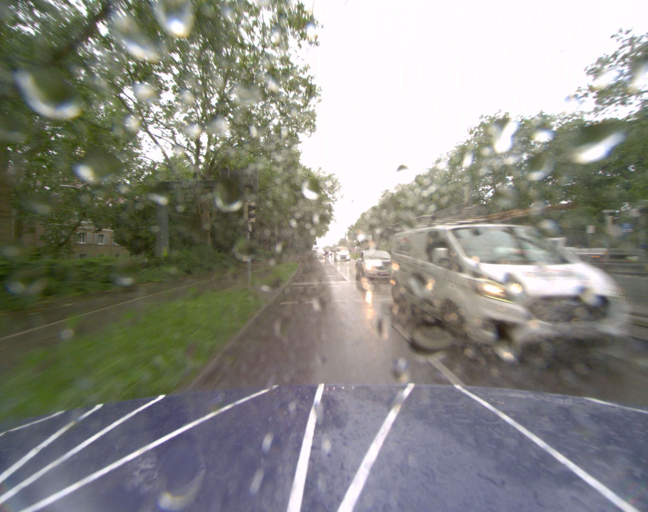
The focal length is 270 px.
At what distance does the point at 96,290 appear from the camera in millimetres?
8028

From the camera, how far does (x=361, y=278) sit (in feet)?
45.7

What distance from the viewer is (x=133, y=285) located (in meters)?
9.98

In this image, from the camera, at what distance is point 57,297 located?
23.3 ft

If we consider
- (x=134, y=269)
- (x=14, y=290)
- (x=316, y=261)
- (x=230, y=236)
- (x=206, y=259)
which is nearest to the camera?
(x=14, y=290)

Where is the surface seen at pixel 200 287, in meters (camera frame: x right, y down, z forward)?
(-5.07, 1.29, 10.93)

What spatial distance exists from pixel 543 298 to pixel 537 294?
72 mm

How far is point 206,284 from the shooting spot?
459 inches

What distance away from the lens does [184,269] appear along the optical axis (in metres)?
13.3

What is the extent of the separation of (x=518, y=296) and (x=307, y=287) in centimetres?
890

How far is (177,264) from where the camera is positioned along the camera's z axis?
12.9 m

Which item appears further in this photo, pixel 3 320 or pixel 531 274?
pixel 3 320

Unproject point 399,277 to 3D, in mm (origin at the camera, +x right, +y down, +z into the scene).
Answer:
(1837, 523, 6517)

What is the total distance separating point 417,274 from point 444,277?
0.94m

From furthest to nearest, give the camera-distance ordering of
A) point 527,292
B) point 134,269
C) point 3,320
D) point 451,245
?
point 134,269
point 3,320
point 451,245
point 527,292

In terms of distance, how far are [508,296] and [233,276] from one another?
13.9 m

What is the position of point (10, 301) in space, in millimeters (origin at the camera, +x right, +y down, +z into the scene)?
(-7162, 1048, 6030)

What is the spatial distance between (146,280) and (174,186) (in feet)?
14.9

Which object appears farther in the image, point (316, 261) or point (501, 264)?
point (316, 261)

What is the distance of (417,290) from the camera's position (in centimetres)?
531

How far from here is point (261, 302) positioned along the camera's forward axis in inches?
296

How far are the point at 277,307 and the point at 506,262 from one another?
5820 mm

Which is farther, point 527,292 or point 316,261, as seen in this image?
point 316,261
